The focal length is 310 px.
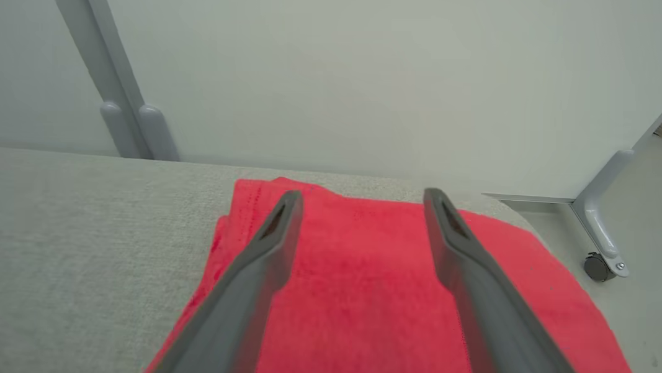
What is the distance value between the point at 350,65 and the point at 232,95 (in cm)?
21.0

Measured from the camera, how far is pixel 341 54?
0.48 metres

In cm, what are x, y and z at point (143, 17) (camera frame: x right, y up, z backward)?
(-27.7, 24.8, -45.0)

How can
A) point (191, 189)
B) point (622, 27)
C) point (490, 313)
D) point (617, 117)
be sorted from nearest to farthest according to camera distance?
point (490, 313)
point (191, 189)
point (622, 27)
point (617, 117)

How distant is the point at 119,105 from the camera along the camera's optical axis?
1.849 ft

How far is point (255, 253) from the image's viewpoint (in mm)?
83

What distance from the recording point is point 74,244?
22.2 cm

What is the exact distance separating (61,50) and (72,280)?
18.99 inches

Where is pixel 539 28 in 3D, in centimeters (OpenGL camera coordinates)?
(32.4, 24.4, -43.9)

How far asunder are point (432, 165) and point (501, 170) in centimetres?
16.0

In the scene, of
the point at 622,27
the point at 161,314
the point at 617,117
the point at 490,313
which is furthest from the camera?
the point at 617,117

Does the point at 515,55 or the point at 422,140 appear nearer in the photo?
the point at 515,55

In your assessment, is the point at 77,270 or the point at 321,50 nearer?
the point at 77,270

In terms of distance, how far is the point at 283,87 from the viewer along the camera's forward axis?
526mm

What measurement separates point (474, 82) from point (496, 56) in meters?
0.05

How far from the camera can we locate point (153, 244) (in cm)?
22.7

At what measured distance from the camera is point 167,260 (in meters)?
0.22

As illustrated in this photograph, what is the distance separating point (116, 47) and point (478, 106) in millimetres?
616

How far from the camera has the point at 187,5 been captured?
0.44 m

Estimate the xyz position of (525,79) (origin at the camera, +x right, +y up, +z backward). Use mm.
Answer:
(338, 185, -499)

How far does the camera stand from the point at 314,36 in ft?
1.52

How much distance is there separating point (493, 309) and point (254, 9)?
48.9 cm

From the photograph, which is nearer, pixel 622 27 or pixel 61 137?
pixel 622 27
